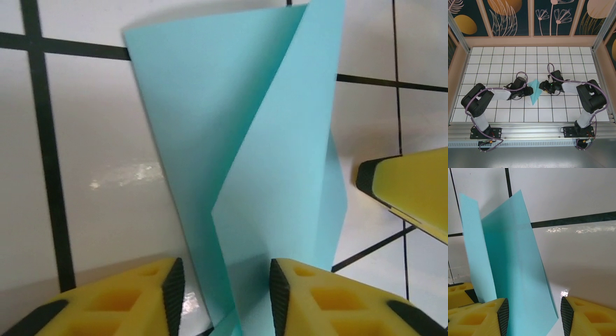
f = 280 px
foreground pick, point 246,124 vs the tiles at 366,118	Point 246,124
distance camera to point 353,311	2.4 inches
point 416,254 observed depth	7.9 inches
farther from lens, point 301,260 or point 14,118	Point 301,260
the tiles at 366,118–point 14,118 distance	6.5 inches
